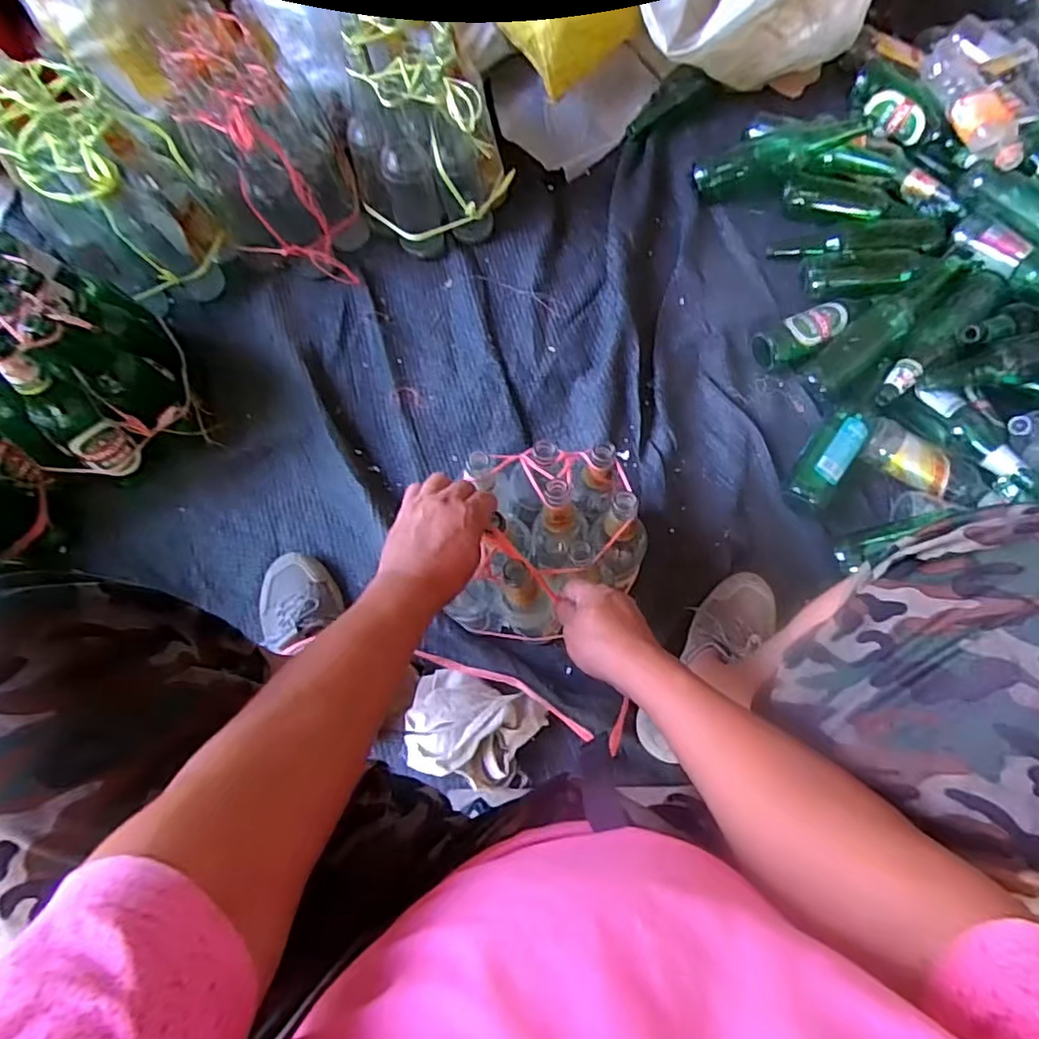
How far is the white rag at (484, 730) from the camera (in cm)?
76.1
